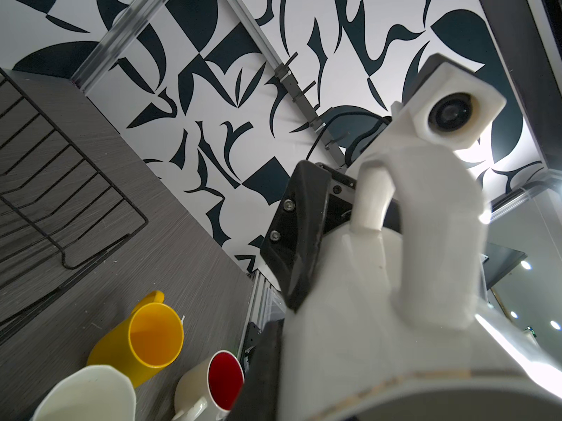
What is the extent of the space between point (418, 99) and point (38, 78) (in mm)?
784

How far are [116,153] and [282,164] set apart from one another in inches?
17.08

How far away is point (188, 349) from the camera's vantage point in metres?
0.468

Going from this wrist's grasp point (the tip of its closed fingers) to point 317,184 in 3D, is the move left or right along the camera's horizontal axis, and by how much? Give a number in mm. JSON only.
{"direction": "right", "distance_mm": 18}

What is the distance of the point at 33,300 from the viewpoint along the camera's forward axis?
1.063 feet

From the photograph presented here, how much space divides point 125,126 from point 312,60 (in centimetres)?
57.0

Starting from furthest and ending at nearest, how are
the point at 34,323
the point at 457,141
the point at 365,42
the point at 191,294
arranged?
the point at 365,42 > the point at 191,294 > the point at 34,323 > the point at 457,141

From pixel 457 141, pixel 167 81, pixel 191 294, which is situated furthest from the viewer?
pixel 167 81

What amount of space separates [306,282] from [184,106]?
718mm

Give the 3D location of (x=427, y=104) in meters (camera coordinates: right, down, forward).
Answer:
(0.076, -0.052, 0.118)

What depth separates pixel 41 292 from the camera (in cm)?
33.5

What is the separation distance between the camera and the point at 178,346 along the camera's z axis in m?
0.348

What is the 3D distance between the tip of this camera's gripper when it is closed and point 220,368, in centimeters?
41.9

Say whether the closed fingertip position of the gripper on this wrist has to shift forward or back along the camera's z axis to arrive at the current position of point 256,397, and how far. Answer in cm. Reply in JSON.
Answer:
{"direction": "back", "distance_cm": 3.2}

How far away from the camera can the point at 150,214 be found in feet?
1.892

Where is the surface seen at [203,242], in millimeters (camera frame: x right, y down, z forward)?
(-222, 86, 690)

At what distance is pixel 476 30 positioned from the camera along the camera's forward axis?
0.571 m

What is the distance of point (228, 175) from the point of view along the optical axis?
738 millimetres

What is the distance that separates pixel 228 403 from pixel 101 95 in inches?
31.20

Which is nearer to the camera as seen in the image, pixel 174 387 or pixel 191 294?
pixel 174 387

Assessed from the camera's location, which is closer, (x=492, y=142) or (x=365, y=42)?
(x=365, y=42)

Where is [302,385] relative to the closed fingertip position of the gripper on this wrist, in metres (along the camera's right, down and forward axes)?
(0.003, -0.003, -0.032)

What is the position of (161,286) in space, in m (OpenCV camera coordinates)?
(-0.243, 0.145, 0.493)

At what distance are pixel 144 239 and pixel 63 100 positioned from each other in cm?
36.0

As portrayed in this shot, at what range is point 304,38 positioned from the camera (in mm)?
602

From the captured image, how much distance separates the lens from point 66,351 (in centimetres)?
32.4

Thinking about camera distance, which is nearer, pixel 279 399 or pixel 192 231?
pixel 279 399
